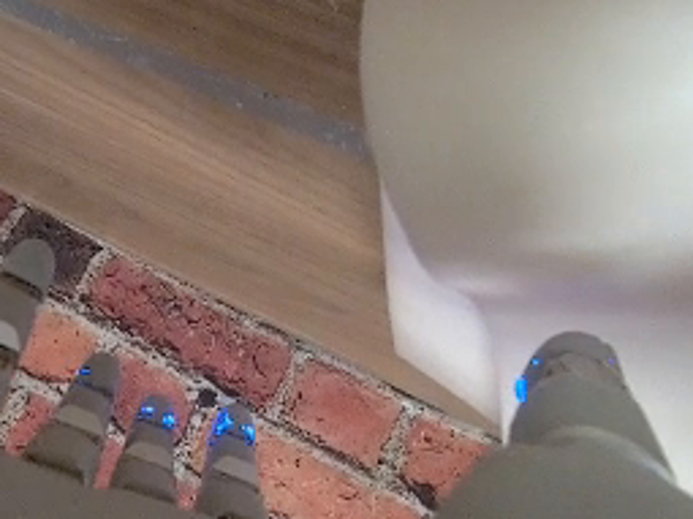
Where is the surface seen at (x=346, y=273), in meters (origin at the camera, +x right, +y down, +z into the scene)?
(-0.004, 0.009, 0.401)

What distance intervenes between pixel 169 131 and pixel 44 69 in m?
0.082

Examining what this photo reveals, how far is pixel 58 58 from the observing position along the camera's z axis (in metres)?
0.325

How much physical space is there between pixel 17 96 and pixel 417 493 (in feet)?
1.293

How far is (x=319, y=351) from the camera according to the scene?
515 mm

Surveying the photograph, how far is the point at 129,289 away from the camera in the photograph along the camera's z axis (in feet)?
1.681

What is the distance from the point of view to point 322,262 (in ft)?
1.315

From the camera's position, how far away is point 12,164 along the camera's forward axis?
46.4 centimetres

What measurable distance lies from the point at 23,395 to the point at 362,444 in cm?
28.7

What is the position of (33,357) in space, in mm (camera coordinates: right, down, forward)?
(-269, 75, 472)

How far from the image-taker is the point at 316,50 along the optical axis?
0.255 metres

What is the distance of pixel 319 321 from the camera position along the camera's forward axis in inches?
18.74

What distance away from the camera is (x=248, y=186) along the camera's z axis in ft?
1.174

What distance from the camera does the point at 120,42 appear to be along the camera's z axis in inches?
11.66

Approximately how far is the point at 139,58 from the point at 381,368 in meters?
0.293

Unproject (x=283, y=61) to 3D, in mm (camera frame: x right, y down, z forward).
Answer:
(-29, -76, 267)

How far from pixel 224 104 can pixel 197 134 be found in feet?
0.125

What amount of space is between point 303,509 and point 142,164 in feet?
0.887
